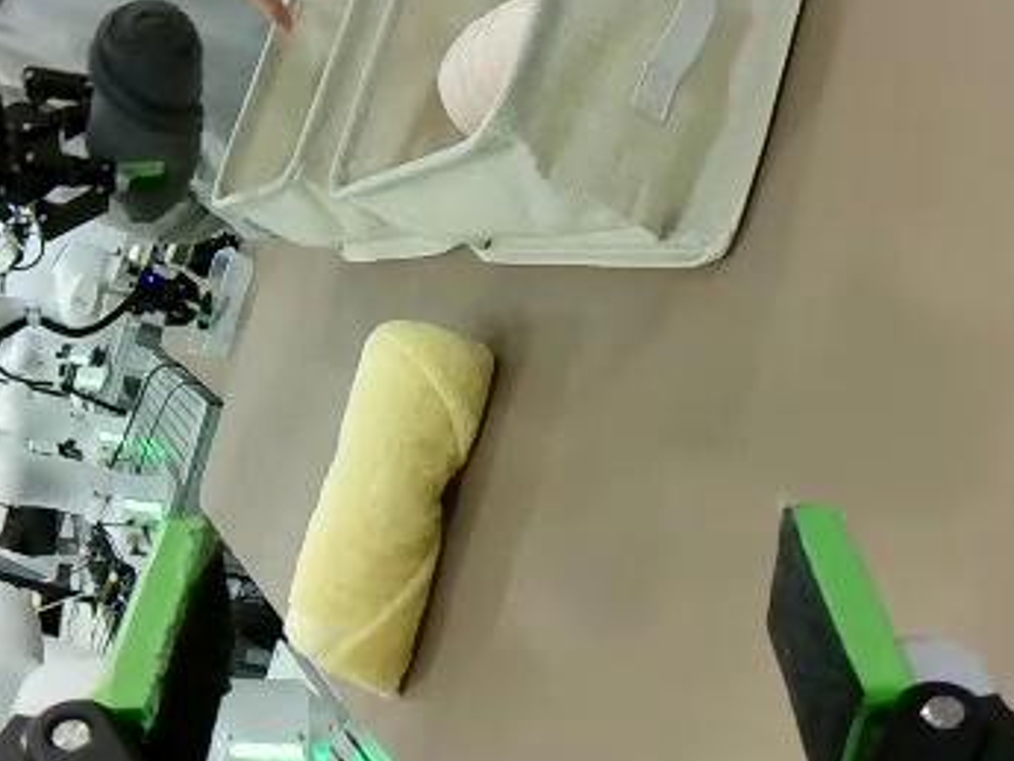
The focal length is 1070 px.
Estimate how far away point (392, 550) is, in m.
0.596
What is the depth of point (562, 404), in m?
0.564
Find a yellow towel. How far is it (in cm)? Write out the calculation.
Pixel: (386, 498)
Endpoints: (335, 676), (439, 327)
Apparent size = √((439 − 335)² + (676 − 327)²) = 364 px
Real size ≈ 21.4 cm
Depth = focal length × real size / apparent size = 1070 × 21.4 / 364 = 62.9 cm
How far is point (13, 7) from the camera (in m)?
1.330
